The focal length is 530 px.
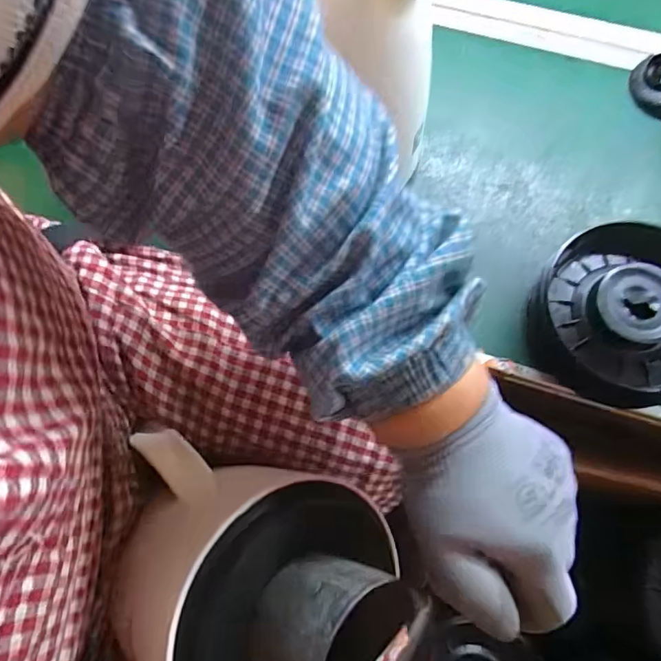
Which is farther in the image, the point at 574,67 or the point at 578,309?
the point at 574,67

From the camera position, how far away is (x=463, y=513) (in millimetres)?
238

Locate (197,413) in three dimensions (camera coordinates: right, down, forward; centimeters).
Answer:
(-8.5, 5.4, 33.8)

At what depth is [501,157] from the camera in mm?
502

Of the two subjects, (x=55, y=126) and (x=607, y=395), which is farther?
(x=607, y=395)

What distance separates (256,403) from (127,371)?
0.274 feet

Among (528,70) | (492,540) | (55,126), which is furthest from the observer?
(528,70)

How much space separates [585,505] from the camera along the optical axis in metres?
0.505

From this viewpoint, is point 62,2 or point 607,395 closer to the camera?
point 62,2

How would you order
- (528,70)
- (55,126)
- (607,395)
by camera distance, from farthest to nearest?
(528,70) → (607,395) → (55,126)

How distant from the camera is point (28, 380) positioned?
0.202 metres

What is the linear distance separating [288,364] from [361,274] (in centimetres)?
15.1

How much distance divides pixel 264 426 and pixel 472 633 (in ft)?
1.143

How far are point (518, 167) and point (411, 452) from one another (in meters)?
0.347

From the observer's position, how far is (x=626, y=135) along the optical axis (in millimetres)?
501

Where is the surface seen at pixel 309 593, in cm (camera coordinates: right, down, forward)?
(-1.0, 12.4, 24.1)

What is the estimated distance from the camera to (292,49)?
18.7 cm

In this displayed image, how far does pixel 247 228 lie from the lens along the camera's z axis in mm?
200

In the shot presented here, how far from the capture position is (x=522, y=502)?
24.1 centimetres

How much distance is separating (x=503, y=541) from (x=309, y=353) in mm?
123

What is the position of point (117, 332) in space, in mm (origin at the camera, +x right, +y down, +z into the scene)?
(-135, 2, 336)

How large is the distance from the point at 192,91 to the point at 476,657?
536 millimetres

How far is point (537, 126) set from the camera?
50.7 centimetres
